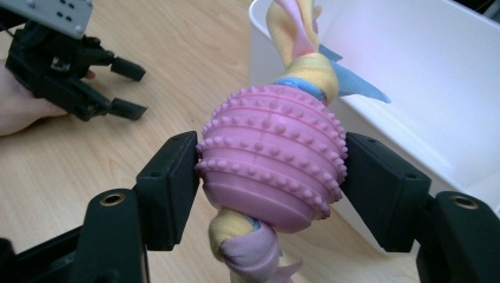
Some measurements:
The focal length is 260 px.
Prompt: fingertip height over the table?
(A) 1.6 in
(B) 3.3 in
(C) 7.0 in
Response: (C)

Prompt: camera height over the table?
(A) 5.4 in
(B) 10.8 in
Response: (B)

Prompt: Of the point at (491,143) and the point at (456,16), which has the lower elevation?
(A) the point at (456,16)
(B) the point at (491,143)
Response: (B)

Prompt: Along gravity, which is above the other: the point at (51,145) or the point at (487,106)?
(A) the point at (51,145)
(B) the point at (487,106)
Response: (B)

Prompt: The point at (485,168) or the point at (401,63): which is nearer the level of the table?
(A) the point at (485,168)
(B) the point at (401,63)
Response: (A)

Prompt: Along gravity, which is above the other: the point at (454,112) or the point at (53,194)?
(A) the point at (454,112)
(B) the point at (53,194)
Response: (A)

